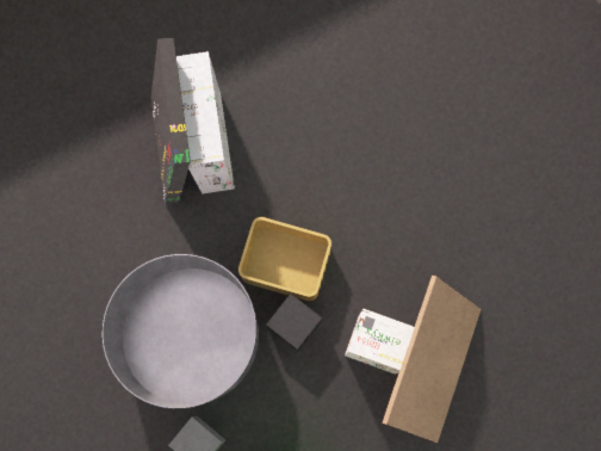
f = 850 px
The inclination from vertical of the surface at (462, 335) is 34 deg.
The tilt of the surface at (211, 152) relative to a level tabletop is 0 deg.
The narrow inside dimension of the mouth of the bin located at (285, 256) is 0.061 meters.
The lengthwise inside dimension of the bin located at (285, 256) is 0.080 meters.
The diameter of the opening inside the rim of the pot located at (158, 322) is 0.147 meters.
